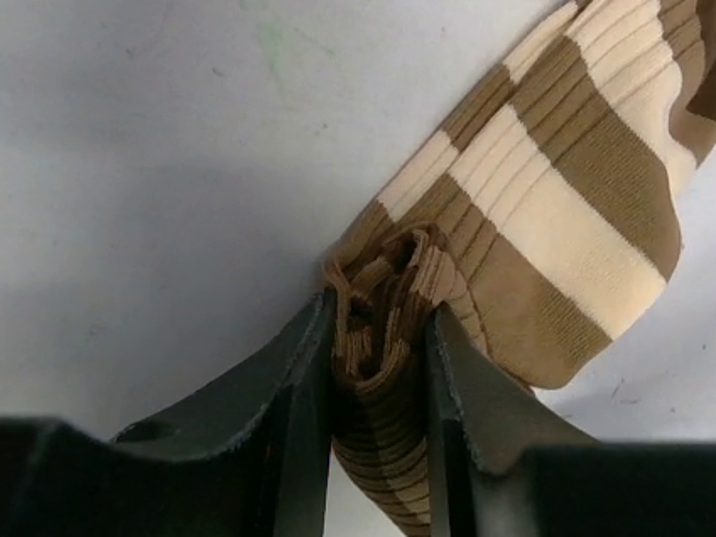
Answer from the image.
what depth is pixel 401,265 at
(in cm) I'd estimate 15.8 centimeters.
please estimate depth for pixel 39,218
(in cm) About 12.2 centimeters.
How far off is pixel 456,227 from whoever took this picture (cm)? I'd say 16.3 centimeters.
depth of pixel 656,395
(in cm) Pixel 656,395 sits about 27.8 centimeters away.
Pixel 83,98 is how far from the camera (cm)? Roughly 11.8 centimeters from the viewpoint.
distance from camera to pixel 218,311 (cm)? Somewhere near 14.8 centimeters.
